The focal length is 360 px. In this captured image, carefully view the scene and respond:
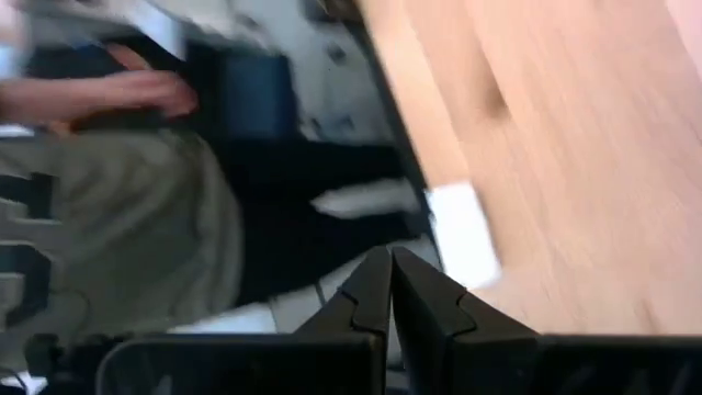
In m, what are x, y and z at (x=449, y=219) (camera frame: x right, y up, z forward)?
(0.086, -0.020, 0.314)

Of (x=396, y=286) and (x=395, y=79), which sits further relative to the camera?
(x=395, y=79)

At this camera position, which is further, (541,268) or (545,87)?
(541,268)

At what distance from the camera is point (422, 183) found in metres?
0.337

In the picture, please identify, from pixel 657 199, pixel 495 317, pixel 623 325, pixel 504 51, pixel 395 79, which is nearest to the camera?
pixel 495 317

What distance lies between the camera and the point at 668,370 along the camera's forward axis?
3.4 centimetres

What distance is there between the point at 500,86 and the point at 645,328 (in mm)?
186

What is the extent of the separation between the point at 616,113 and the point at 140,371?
261 millimetres

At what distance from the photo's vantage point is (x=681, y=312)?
0.665 feet

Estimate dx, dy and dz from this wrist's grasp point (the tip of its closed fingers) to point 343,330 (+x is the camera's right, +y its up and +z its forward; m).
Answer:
(-0.012, -0.003, -0.051)

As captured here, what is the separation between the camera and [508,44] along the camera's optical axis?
252 millimetres

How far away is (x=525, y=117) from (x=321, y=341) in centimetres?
26.3

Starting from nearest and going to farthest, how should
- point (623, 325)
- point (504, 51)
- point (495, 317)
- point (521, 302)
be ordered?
point (495, 317) → point (623, 325) → point (504, 51) → point (521, 302)

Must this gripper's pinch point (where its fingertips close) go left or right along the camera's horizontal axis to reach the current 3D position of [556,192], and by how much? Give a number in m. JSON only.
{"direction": "right", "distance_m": 0.132}

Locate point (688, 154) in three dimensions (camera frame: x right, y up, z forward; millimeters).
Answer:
(182, 24, 189)

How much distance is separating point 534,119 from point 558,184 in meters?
0.049

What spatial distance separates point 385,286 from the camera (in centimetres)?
7.6

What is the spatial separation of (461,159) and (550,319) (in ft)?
0.463

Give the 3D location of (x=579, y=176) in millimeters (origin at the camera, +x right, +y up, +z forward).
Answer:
(150, 14, 232)

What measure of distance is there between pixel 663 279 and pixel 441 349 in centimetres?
22.4

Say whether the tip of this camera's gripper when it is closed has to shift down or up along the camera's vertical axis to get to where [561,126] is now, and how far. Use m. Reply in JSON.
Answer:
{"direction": "up", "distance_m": 0.066}

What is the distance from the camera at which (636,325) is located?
22.1cm

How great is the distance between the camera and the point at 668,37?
0.615 ft

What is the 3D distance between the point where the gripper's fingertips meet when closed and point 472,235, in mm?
210

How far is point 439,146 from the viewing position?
315mm

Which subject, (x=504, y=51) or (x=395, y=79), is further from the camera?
(x=395, y=79)

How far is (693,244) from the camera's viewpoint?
19.4 centimetres
